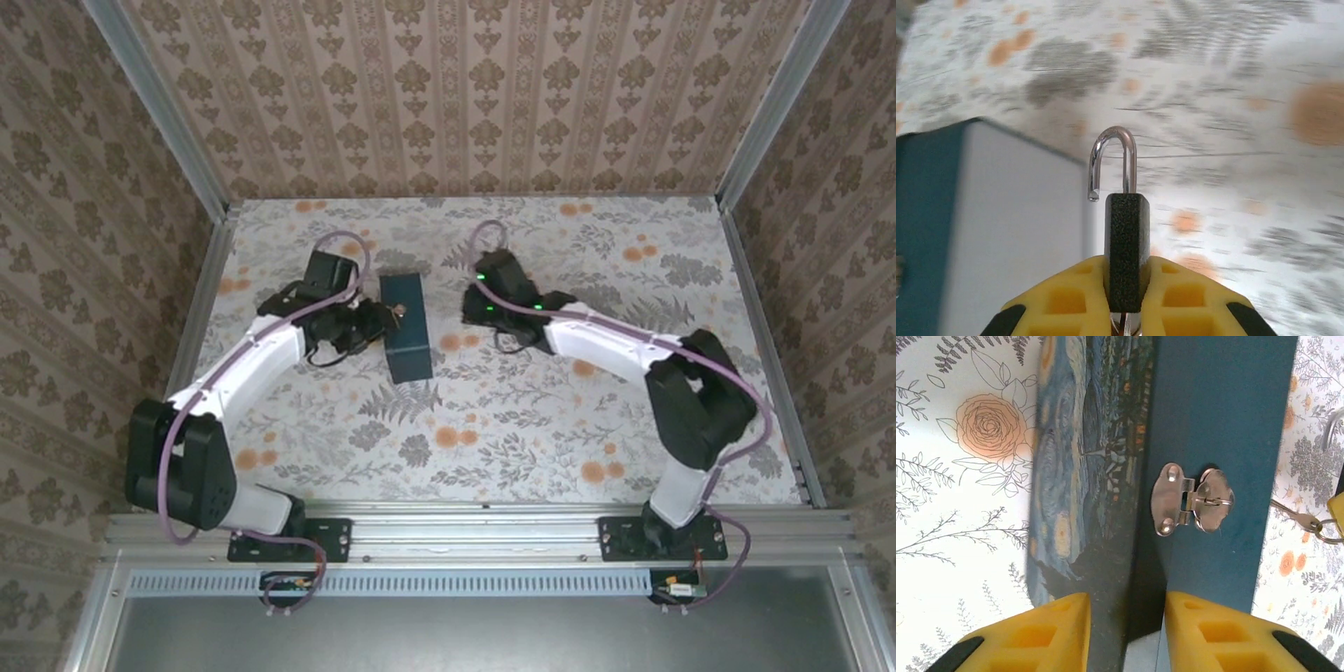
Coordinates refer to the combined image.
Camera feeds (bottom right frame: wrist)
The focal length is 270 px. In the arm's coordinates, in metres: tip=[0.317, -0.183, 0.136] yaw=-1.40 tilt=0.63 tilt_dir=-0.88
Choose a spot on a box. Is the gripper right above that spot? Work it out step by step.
Box: pixel (1218, 420)
Going straight down, the gripper lands at: (1127, 604)
Offset right in the image ≈ 0.038 m
Offset up in the image ≈ 0.062 m
Image right, in the arm's axes = (cos(yaw), sin(yaw)) = (cos(-1.40), sin(-1.40)) = (0.170, -0.985)
Image up, in the arm's axes = (-sin(yaw), cos(yaw)) = (0.985, 0.170)
Move = offset right * image right + offset up * image up = 0.038 * (0.170, -0.985) + 0.062 * (0.985, 0.170) = (0.068, -0.027) m
Target = tip + move = (0.317, -0.183) + (0.068, -0.027) = (0.385, -0.210) m
Length of the move = sqrt(0.068^2 + (-0.027)^2) = 0.073 m
Lined up (within 0.02 m)? 0.073 >= 0.02, so no
